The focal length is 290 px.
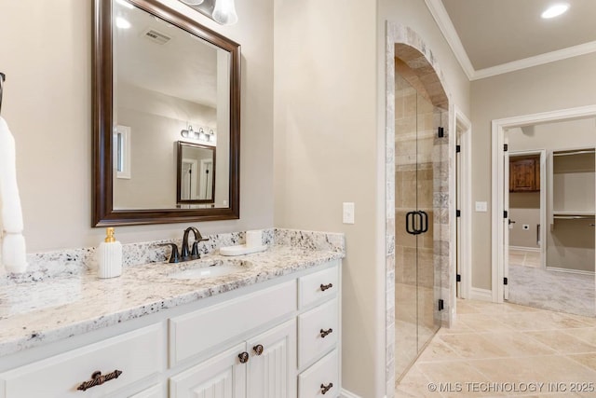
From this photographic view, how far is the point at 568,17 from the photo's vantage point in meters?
2.57

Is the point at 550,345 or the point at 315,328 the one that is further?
the point at 550,345

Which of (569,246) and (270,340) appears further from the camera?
(569,246)

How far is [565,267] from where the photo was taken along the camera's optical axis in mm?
5004

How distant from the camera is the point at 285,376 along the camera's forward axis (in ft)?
4.37

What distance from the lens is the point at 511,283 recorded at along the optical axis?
428cm

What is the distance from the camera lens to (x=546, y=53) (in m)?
3.16

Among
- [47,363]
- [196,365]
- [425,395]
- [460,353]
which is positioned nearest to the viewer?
[47,363]

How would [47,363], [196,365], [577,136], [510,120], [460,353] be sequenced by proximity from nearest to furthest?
[47,363]
[196,365]
[460,353]
[510,120]
[577,136]

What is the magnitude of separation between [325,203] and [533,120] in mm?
2978

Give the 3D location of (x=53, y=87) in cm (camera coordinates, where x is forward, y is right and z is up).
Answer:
(116, -96, 44)

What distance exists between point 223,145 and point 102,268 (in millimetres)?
931

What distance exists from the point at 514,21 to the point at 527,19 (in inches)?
3.7

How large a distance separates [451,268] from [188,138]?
8.33ft

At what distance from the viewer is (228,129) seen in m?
1.81

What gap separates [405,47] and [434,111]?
3.26 feet

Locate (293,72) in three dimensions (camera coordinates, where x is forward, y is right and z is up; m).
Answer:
(1.99, -0.03, 0.86)

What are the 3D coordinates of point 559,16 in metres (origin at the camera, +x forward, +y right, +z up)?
(2.55, 2.27, 1.59)

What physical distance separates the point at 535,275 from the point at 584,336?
2519mm

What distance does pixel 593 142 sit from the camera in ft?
15.3

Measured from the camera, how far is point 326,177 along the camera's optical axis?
1825 mm

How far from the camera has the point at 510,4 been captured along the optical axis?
239cm

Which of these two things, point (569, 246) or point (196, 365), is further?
point (569, 246)
